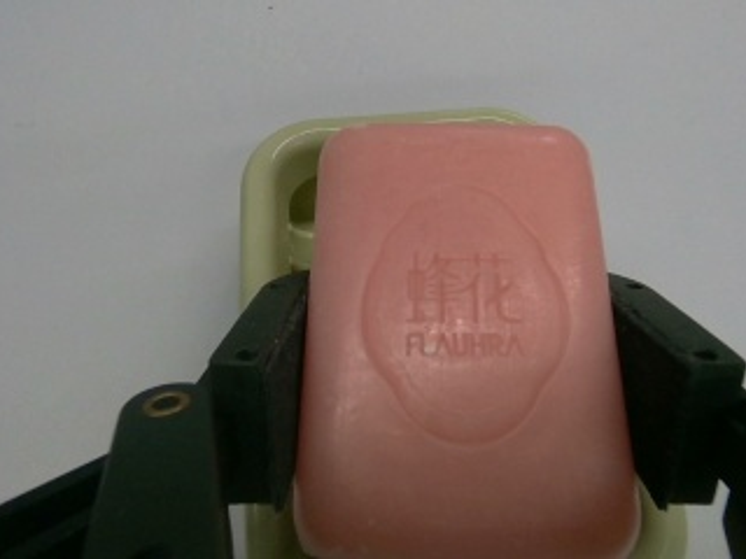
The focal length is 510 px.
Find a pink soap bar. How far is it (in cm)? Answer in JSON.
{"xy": [467, 460], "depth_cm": 7.3}
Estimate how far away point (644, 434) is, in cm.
7.7
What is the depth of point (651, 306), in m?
0.083
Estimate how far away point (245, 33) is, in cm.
19.1
